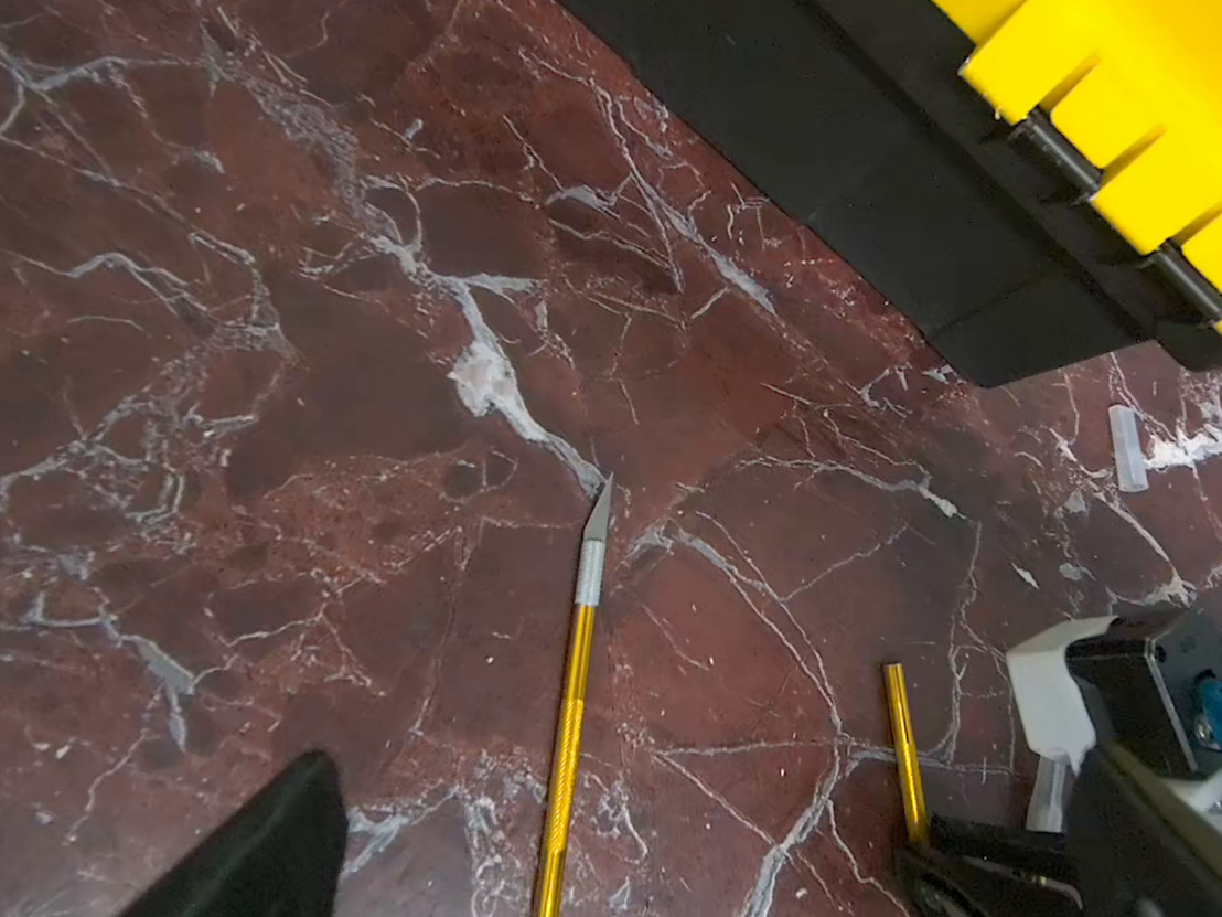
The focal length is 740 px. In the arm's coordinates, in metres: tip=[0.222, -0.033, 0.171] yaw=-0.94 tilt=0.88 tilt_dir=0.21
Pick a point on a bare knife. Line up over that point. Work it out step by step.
Bare knife: pixel (571, 732)
Spot straight below the gripper: (478, 679)
Gap right in the picture ≈ 0.030 m
Gap up in the picture ≈ -0.015 m
Picture right, in the arm's axes = (cos(yaw), sin(yaw)) = (cos(-0.94), sin(-0.94)) = (0.590, -0.808)
Picture up, in the arm's axes = (-sin(yaw), cos(yaw)) = (0.808, 0.590)
Move = gap right × picture right + gap up × picture up = 0.030 × (0.590, -0.808) + (-0.015) × (0.808, 0.590) = (0.006, -0.033) m
New position = tip + move = (0.222, -0.033) + (0.006, -0.033) = (0.228, -0.066) m
Length of the move = √(0.006² + (-0.033)²) = 0.034 m
Lined up already (within 0.02 m)? 0.034 ≥ 0.02, so no
